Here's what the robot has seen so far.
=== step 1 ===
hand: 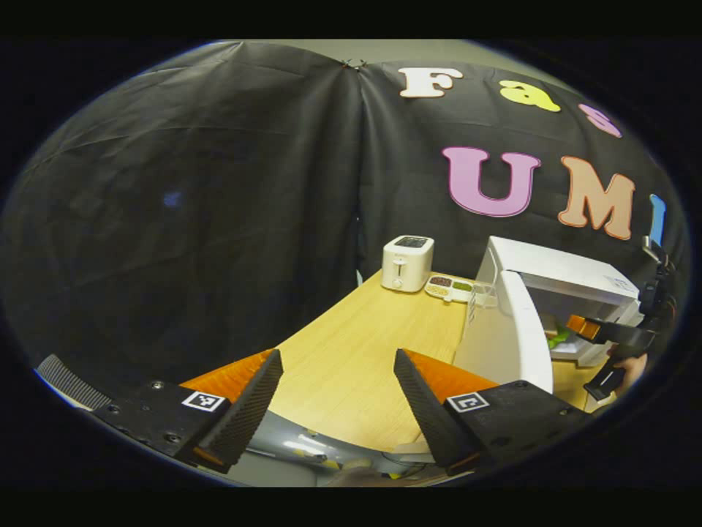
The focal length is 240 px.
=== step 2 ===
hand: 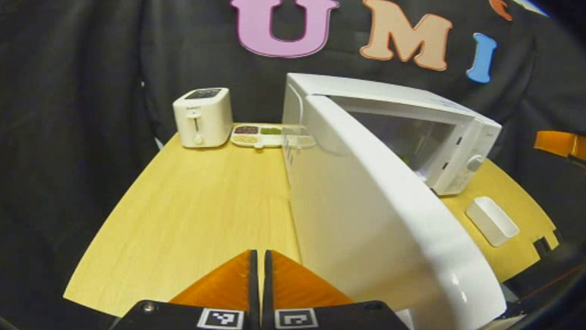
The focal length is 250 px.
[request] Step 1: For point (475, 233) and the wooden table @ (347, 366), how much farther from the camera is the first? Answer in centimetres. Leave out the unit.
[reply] 31.4
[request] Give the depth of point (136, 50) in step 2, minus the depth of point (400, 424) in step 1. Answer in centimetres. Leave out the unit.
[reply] 32.3
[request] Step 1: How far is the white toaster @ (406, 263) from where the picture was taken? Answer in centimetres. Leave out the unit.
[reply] 65.1
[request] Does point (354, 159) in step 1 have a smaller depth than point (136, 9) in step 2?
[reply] No
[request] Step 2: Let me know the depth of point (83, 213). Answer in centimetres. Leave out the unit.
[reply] 47.0
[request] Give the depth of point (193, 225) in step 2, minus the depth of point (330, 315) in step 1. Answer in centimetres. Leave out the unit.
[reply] -20.7
